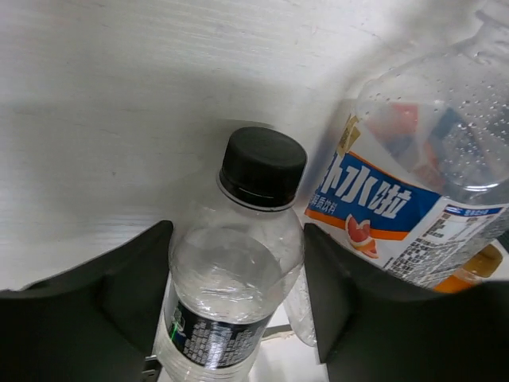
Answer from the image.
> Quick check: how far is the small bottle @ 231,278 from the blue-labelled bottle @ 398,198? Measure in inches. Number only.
2.5
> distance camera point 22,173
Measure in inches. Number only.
4.5
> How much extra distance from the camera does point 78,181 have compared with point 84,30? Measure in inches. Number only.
1.5
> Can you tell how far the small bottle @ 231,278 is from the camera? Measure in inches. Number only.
4.5
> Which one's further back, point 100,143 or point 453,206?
point 100,143
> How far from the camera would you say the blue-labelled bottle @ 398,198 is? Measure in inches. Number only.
4.0
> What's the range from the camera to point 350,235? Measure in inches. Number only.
4.9
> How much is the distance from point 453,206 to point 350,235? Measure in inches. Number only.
1.6
